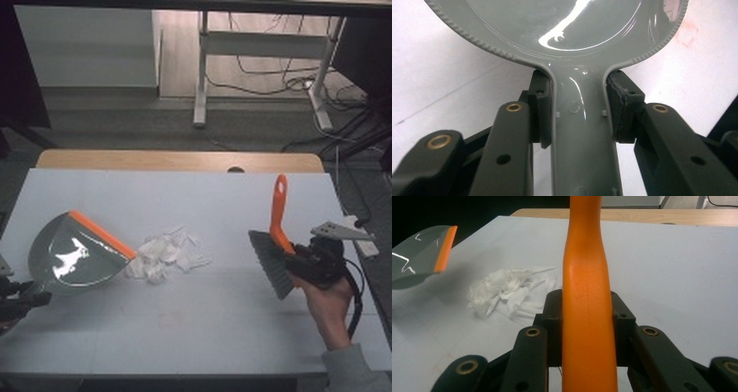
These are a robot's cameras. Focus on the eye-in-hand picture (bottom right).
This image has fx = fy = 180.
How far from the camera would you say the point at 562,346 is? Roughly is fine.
8 cm
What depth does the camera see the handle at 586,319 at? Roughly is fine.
8 cm
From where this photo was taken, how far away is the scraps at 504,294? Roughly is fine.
30 cm
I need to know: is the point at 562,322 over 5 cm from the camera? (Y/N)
Y
